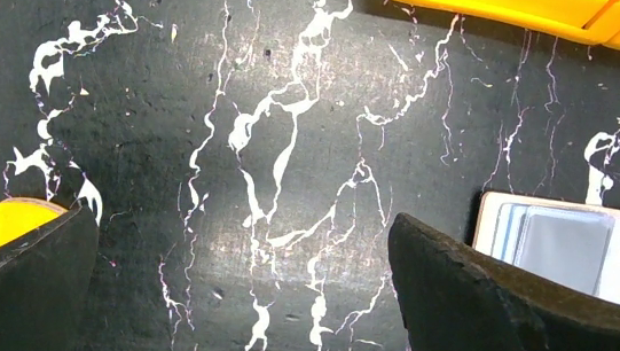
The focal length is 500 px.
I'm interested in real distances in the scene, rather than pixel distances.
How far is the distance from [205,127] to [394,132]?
0.106 metres

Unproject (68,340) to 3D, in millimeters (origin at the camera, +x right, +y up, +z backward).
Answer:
(-62, -43, -122)

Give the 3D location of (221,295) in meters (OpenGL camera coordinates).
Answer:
(-0.050, -0.067, -0.275)

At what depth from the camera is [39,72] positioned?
0.778 feet

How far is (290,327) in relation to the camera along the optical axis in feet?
0.941

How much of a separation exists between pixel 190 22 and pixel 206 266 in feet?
0.434

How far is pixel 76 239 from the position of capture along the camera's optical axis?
0.414 feet

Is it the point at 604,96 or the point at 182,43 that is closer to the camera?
the point at 182,43

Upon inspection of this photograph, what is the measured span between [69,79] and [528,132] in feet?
0.856

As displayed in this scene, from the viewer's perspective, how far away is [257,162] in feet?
0.887

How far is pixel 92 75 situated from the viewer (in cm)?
24.4

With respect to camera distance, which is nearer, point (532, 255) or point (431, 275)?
point (431, 275)

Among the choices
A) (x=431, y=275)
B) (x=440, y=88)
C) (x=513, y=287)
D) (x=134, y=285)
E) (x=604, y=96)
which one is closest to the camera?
(x=513, y=287)

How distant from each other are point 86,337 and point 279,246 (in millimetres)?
117

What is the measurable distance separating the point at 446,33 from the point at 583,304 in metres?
0.227

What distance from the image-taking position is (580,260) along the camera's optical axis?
0.311 metres

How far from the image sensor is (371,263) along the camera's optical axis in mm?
294

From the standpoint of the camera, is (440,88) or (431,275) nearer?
(431,275)

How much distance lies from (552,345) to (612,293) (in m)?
0.288

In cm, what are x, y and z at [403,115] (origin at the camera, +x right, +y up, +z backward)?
(5.2, 3.4, -28.8)

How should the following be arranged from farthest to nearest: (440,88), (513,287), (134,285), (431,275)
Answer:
(440,88) > (134,285) > (431,275) > (513,287)

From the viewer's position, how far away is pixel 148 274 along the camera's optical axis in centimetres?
26.4

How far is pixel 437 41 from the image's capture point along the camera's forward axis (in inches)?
11.29
